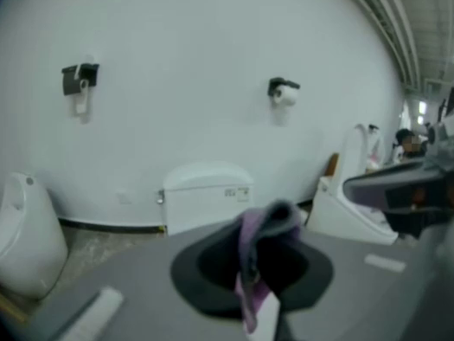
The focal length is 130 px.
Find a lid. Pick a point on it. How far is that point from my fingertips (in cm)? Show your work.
Where the fingertips would meet: at (255, 215), depth ≈ 11.0 cm
Lid: at (195, 176), depth ≈ 45.6 cm
Ahead = object depth - fingertip depth = 45.6 - 11.0 = 34.6 cm
Right of the fingertips ≈ -19.7 cm
Down from the fingertips ≈ 2.3 cm
Total distance = sqrt(ahead^2 + right^2 + down^2) = sqrt(34.6^2 + (-19.7)^2 + 2.3^2) = 39.9 cm
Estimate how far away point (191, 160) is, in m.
0.706
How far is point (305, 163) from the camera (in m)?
1.075
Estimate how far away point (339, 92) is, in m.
0.948
